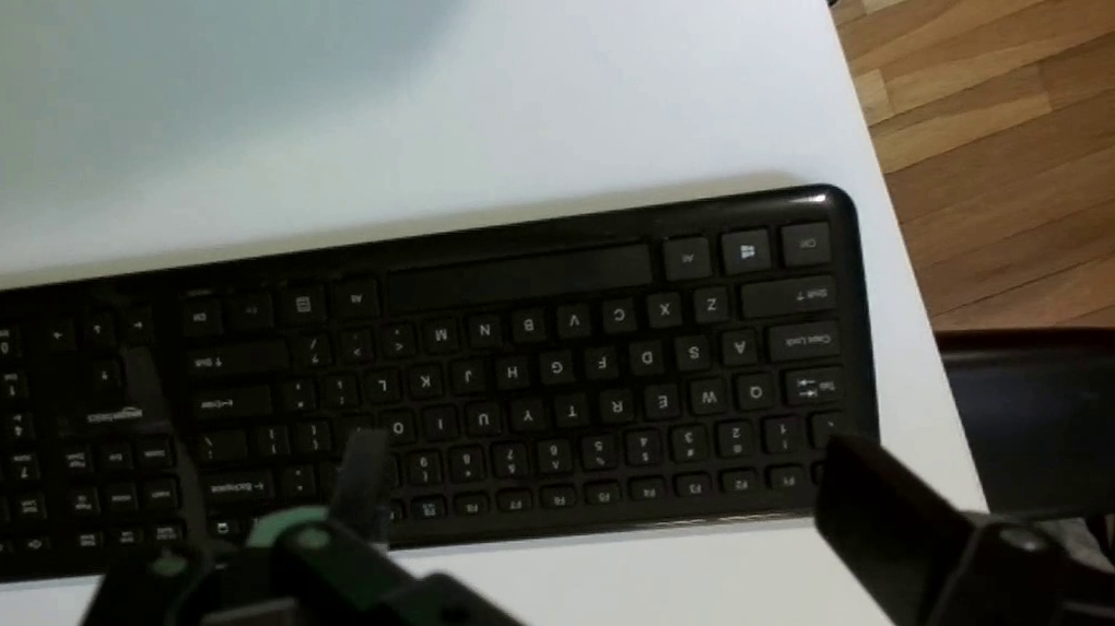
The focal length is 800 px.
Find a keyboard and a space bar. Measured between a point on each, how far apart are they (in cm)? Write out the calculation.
Keyboard: pixel (605, 364), depth ≈ 33.8 cm
Space bar: pixel (605, 268), depth ≈ 33.5 cm
Difference in the image plane ≈ 4.0 cm
Depth difference = 33.8 − 33.5 = 0.3 cm
Straight-line distance = √(difference in the image plane² + depth difference²) = √(4.0² + 0.3²) = 4.0 cm
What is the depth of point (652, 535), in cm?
36.5
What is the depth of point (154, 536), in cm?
36.7
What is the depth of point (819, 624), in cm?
36.5
